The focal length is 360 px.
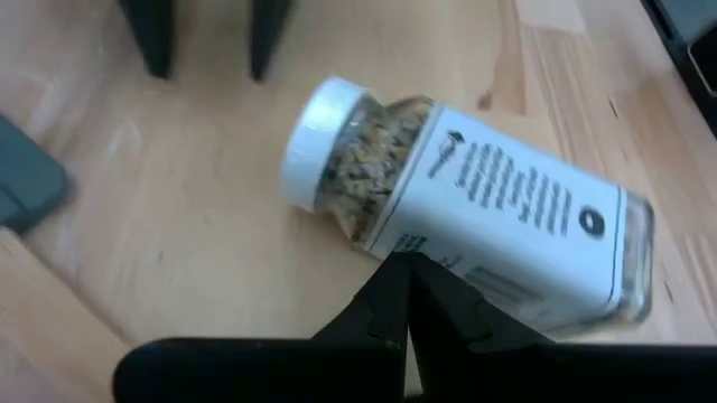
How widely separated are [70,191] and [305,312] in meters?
0.094

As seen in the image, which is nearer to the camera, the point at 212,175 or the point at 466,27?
the point at 212,175

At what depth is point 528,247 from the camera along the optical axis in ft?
0.319

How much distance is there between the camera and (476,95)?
0.184 meters

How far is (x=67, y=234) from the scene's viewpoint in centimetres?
12.1

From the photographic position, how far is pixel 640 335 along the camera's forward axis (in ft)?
0.457

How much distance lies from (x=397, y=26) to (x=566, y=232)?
0.148 metres

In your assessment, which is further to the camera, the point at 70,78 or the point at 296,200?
the point at 70,78

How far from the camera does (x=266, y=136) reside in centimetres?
15.2

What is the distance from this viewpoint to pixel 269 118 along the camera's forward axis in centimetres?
15.6

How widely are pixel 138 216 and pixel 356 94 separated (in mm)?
88

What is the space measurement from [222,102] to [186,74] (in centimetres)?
2.2

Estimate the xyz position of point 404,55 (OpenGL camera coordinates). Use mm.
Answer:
(22, 79, -188)

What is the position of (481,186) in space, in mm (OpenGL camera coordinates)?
(34, 6, -103)

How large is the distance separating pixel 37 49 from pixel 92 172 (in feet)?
0.226

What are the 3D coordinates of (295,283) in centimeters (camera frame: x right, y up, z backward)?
(-2.3, -2.7, -12.6)

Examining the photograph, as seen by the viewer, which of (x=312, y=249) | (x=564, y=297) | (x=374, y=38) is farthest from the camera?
(x=374, y=38)

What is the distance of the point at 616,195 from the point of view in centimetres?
10.8

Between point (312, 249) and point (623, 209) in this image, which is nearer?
point (623, 209)

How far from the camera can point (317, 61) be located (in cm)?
17.6

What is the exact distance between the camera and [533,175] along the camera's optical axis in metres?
0.108

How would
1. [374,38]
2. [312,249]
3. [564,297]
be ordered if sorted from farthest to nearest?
[374,38] > [312,249] > [564,297]

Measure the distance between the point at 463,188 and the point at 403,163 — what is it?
18 mm
